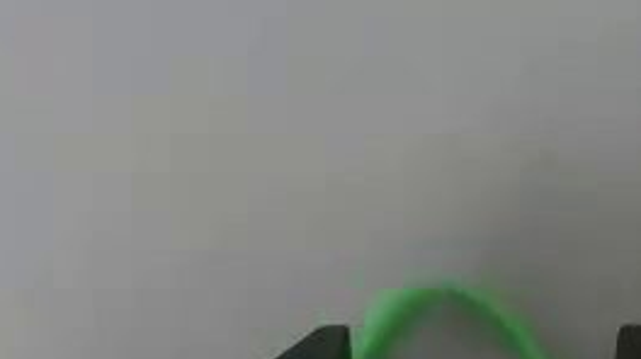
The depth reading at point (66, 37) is 0.134 metres.
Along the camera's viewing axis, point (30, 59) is 0.135 metres out.
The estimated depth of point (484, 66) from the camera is 0.117 metres.
